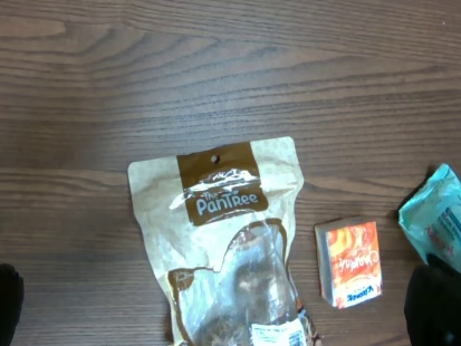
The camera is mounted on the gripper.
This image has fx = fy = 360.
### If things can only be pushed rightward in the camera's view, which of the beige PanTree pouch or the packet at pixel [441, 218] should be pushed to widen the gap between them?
the packet

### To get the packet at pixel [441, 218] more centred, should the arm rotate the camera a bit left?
no

